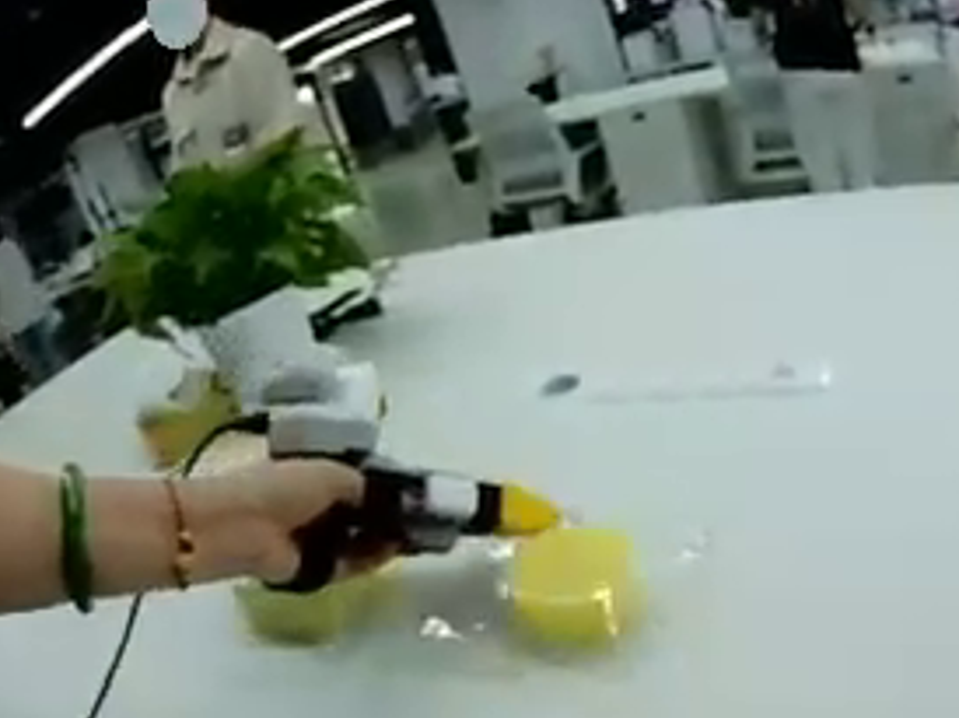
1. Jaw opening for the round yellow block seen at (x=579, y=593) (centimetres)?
7.0
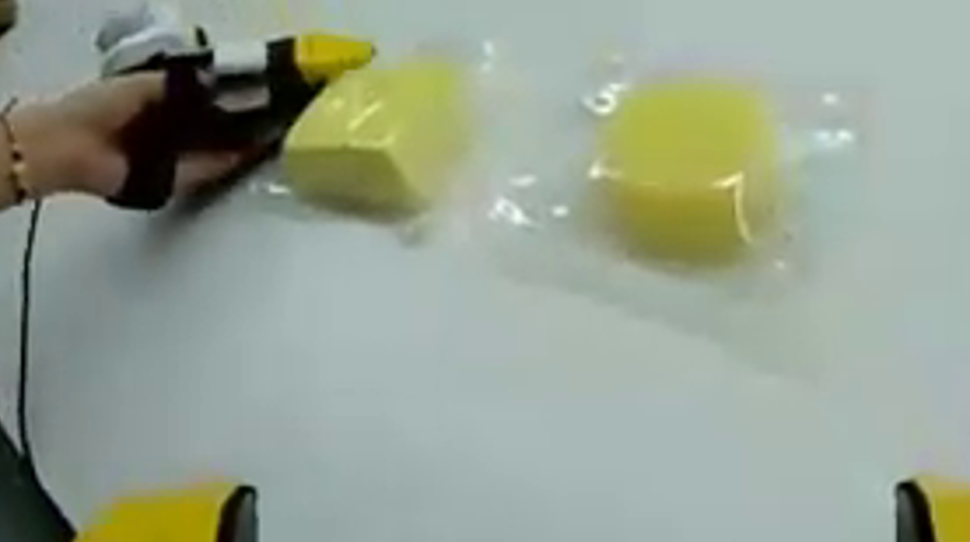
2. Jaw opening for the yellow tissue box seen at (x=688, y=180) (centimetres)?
7.7
